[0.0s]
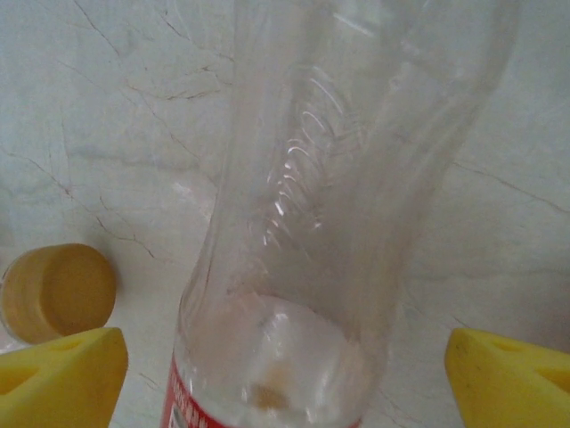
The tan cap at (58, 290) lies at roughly thirteen centimetres from the camera.
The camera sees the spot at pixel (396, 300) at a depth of thirteen centimetres.
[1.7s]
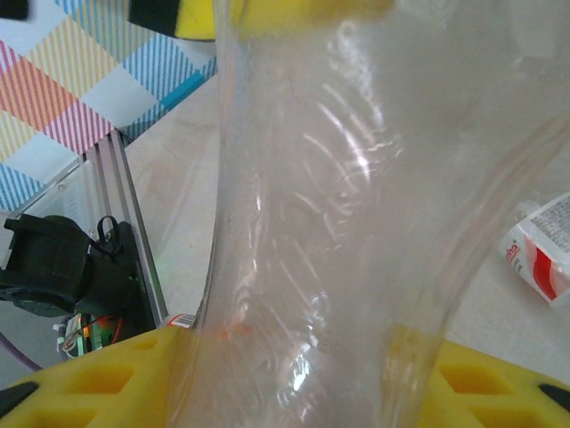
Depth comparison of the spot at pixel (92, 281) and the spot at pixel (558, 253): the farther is the spot at pixel (92, 281).
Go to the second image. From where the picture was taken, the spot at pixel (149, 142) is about fifty-five centimetres away.
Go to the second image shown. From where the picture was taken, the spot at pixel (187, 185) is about forty-seven centimetres away.
